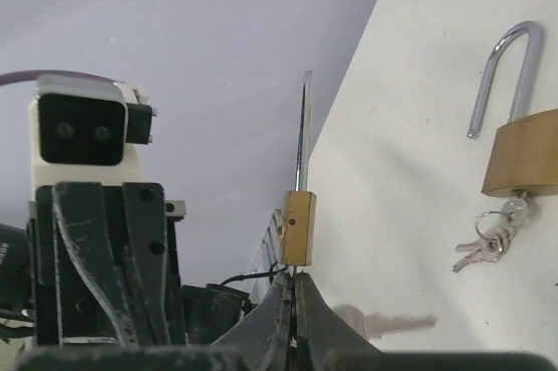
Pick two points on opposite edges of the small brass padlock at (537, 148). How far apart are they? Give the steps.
Physical size ≈ 4.7 cm
Endpoints: (536, 114), (540, 194)
Size in pixels = √((540 - 536)² + (194 - 114)²) = 80 px
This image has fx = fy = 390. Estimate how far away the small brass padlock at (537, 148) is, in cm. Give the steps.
Depth = focal length × physical size / size in pixels = 390 × 4.7 / 80 = 22.9 cm
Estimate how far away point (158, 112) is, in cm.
65.9
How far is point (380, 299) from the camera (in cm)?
35.0
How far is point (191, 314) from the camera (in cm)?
45.4
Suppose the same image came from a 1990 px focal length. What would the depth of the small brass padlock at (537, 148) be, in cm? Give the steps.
Depth = focal length × physical size / size in pixels = 1990 × 4.7 / 80 = 116.9 cm
